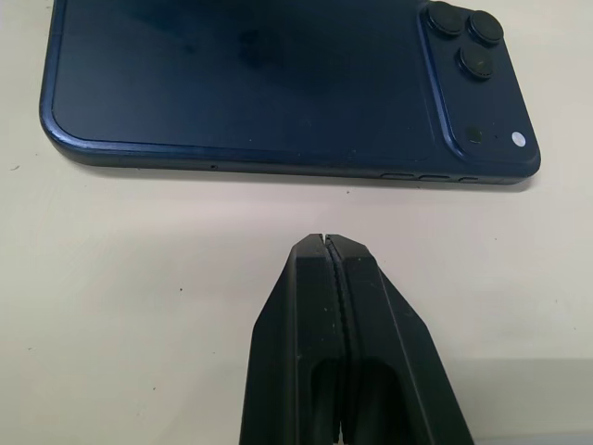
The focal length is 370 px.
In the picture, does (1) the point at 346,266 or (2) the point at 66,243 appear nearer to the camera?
(1) the point at 346,266

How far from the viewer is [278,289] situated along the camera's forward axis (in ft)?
0.235

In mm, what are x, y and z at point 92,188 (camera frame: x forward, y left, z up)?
(105, 58, 10)

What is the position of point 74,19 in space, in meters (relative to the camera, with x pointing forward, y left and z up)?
(0.111, 0.067, 0.063)

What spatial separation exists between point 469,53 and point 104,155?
0.147m

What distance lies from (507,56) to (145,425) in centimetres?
19.7

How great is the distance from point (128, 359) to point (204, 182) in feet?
0.177

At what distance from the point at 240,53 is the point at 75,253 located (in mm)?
82

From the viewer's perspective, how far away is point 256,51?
0.126 metres

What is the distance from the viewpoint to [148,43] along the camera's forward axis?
0.378ft

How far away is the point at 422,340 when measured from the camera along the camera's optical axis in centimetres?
6.1

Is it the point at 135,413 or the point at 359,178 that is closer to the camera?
the point at 135,413

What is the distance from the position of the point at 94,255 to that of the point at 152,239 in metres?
0.016

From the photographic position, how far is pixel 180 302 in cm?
10.2

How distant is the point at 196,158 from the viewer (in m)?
0.110

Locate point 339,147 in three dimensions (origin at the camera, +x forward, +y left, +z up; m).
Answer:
(0.124, -0.016, 0.025)

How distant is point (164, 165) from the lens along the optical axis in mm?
110

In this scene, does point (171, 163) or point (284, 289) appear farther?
point (171, 163)

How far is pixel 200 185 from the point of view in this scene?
0.369 feet

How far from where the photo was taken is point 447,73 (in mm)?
149

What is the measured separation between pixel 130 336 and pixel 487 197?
13.7 cm
